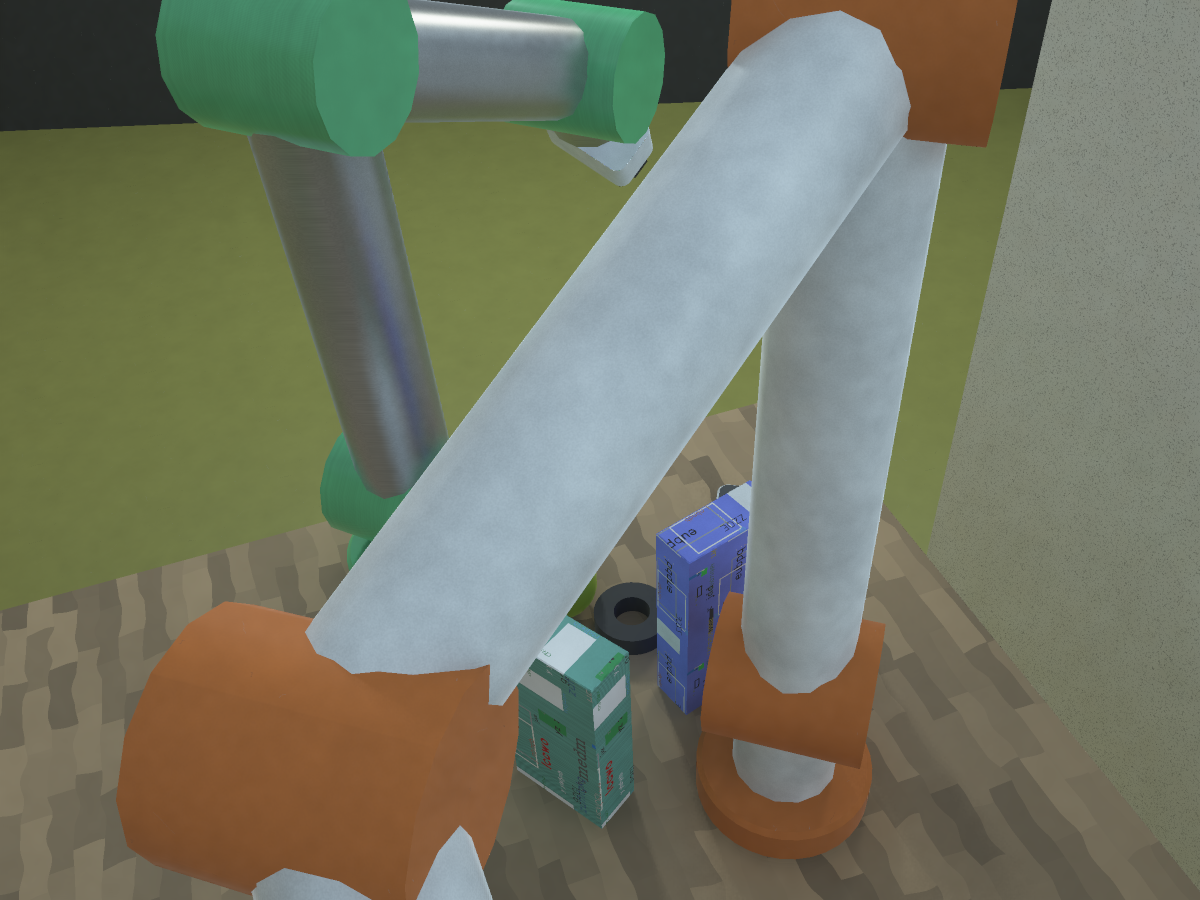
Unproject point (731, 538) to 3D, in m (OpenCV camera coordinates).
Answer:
(0.096, 0.064, 0.806)

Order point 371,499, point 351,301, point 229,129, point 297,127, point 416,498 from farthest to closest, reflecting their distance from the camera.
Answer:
point 371,499 > point 351,301 > point 229,129 > point 297,127 > point 416,498

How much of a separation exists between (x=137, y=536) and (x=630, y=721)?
1.755m

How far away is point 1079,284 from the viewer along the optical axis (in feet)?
3.596

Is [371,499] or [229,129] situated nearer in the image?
[229,129]

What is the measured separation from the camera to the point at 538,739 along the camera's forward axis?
2.689 feet

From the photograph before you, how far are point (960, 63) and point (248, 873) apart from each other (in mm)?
396

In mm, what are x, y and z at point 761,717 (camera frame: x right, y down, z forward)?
(107, 178, 735)

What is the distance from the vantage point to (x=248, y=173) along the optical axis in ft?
11.278

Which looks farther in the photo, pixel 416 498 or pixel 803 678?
pixel 803 678

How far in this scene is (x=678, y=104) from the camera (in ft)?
12.077

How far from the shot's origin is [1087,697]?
4.143 ft

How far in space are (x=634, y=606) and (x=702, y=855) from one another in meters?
0.240

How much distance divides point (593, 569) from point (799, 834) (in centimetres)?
45.9

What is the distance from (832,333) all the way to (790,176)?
133mm

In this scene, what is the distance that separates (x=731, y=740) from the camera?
851 mm

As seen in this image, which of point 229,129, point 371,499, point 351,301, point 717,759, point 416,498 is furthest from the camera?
point 371,499

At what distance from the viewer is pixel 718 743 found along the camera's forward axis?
0.850m

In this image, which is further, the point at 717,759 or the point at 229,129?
the point at 717,759

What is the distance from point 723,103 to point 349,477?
59.1 centimetres

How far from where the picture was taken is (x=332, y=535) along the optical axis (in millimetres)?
1084

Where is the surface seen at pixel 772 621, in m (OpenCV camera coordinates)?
(0.108, 0.107, 0.691)

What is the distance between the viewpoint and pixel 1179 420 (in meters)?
1.016
